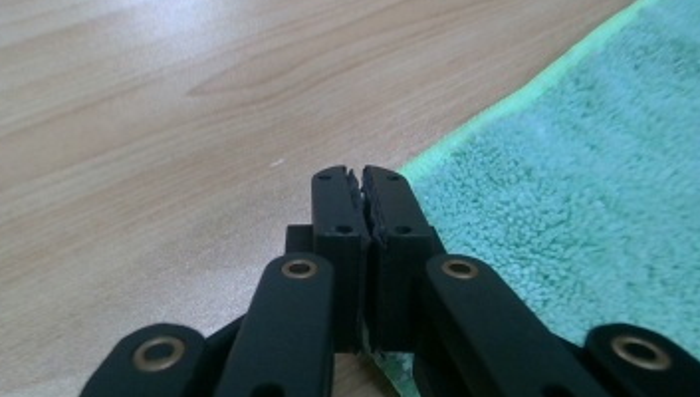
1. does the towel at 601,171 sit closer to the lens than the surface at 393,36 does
yes
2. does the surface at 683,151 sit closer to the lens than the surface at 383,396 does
no
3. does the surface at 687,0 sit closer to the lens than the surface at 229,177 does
no
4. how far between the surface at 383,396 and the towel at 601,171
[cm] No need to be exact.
The surface at 383,396 and the towel at 601,171 are 9 cm apart.
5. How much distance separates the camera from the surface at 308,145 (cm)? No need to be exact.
Relative to the camera, the surface at 308,145 sits at a depth of 13 cm.
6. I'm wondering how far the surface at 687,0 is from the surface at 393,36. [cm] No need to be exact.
The surface at 687,0 lies at a distance from the surface at 393,36 of about 13 cm.
